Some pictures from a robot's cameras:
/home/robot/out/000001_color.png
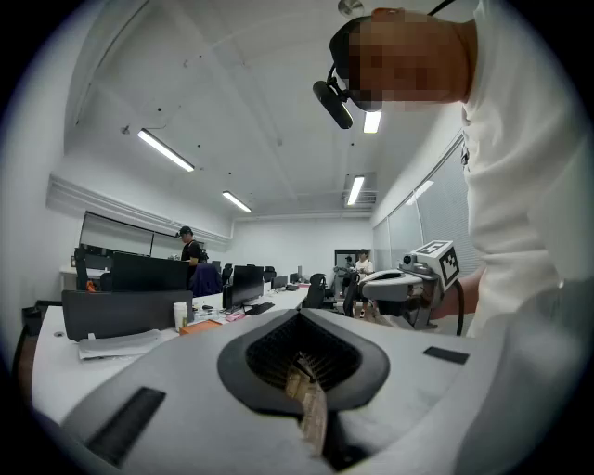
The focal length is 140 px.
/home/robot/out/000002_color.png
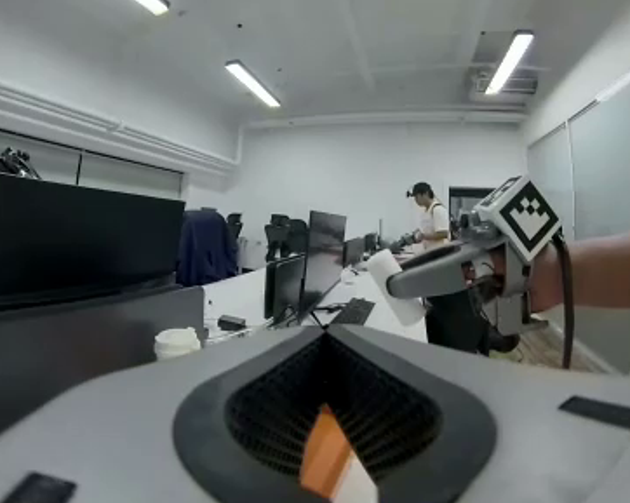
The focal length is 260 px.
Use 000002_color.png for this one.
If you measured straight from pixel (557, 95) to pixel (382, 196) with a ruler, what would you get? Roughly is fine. 9 ft
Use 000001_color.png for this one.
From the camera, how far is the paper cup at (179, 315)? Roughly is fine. 2 ft
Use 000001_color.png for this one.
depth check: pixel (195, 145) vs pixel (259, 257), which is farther pixel (259, 257)
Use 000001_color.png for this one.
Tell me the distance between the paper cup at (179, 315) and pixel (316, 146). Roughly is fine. 11 ft
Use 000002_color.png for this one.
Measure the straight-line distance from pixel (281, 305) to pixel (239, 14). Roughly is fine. 11 ft
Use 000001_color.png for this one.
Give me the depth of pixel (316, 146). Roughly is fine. 8 ft
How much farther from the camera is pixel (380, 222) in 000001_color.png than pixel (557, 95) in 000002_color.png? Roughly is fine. 4 ft
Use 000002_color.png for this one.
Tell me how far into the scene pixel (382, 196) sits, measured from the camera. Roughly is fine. 13 ft
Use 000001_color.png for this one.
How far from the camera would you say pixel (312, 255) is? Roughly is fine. 15 ft
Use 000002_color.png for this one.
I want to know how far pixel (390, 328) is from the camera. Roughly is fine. 4 ft
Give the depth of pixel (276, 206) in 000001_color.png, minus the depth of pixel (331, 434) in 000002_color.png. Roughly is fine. 15 ft
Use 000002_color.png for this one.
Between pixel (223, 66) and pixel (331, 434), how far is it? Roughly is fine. 15 ft
